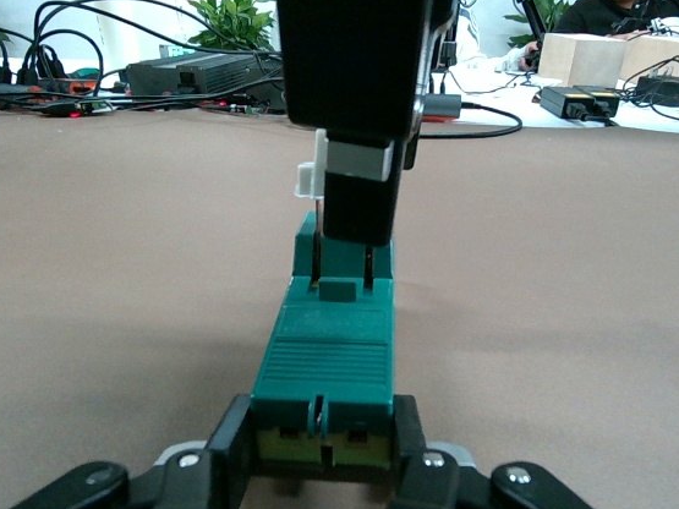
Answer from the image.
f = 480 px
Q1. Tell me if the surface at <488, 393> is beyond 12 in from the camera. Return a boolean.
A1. false

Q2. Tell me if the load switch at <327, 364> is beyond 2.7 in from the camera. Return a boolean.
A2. true

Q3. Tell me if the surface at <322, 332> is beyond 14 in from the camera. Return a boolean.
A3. false

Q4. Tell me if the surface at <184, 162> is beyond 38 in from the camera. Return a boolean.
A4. false

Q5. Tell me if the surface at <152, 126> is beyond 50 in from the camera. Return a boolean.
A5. false

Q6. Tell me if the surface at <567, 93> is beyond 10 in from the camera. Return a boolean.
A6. true

